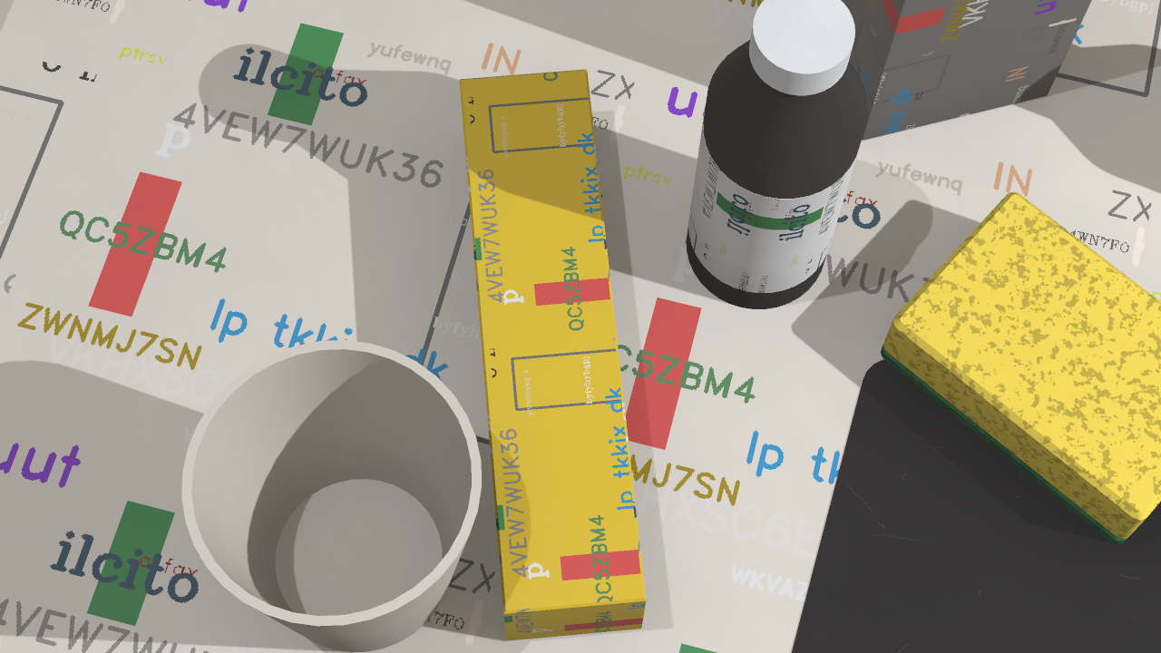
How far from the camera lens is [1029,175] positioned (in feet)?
2.42

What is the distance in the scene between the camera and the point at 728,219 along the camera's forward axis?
0.66m

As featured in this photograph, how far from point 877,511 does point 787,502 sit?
31 millimetres

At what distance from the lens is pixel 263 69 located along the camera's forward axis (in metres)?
0.75

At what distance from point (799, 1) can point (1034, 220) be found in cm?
15.3

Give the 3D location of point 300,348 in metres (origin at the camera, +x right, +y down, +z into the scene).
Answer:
(-0.085, 0.007, 0.610)

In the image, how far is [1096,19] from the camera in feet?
2.50

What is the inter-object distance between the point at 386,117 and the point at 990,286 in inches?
9.04

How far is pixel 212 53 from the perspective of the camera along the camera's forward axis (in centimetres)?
75.2

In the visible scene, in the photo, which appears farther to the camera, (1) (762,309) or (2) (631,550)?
(1) (762,309)

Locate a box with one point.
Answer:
(551,359)

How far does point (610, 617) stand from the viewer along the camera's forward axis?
0.65 m

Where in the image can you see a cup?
(335, 492)

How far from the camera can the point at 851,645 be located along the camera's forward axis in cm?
66.9

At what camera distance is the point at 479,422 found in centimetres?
69.8

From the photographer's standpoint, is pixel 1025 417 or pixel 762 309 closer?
pixel 1025 417

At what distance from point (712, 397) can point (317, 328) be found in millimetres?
142

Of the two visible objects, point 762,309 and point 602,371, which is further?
point 762,309

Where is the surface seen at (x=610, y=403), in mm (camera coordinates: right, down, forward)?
(10, 25, 660)
